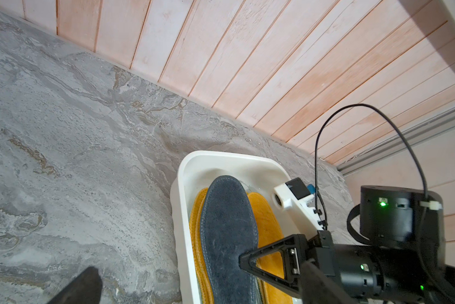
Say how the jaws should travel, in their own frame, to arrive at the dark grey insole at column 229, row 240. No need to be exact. Move 41 mm right, 136 mm down and 143 mm forward.
